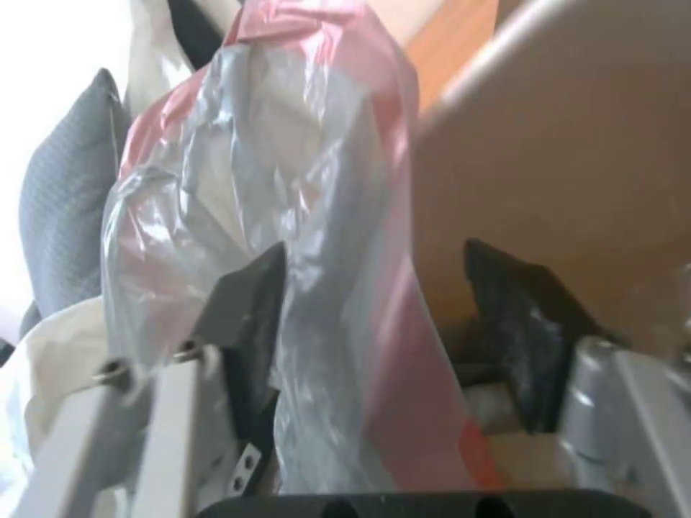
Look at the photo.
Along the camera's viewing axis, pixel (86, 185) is 0.56 m out.
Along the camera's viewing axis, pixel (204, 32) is 0.71 m out.
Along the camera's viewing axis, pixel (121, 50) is 0.64 m out.
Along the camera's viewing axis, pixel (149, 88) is 0.66 m out.
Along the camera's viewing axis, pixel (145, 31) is 0.64 m out.
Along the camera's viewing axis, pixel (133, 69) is 0.64 m out.
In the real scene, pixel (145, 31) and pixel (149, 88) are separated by 0.08 m, point to point.
